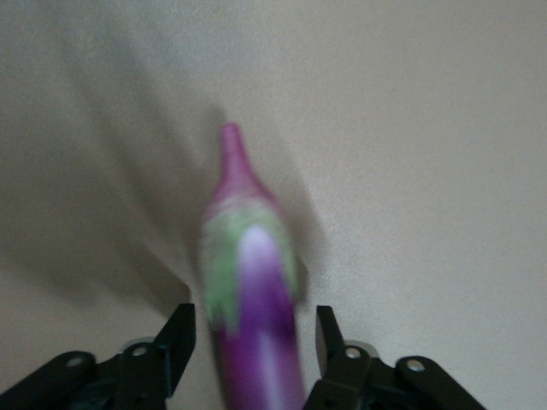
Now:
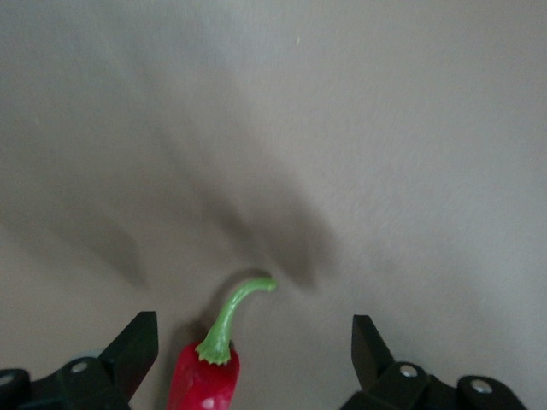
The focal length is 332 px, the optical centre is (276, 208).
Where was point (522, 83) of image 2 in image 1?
[273, 84]
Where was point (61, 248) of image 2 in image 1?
out of view
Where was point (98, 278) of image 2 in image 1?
out of view
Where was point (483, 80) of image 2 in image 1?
[227, 71]
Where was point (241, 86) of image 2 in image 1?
out of view
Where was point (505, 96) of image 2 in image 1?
[253, 96]
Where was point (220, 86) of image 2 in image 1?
out of view
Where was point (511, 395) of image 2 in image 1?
on the gripper
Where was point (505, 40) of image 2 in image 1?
[253, 29]
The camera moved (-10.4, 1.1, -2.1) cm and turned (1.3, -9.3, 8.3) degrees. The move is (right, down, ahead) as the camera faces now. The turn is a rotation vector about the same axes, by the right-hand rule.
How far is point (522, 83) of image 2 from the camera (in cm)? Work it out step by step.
In image 1: (273, 84)
Lens distortion: small
With the camera's turn undone = (273, 84) rotated by (-1.3, 9.3, -8.3) degrees = (309, 89)
Disparity in x = 309 - 522 = -213 px
Pixels from centre = 309 - 276 = 33 px
Depth = (focal length * move right - pixels from centre * move ahead) / disparity = (332 * (-10.4) - 33 * (-2.1)) / (-213) = (-3452.8 - (-69.3)) / (-213) = -3383.5 / (-213) = 15.9 cm
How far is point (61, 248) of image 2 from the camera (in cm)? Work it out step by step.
In image 1: out of view, so can't triangulate
Estimated depth ≈ 16.6 cm
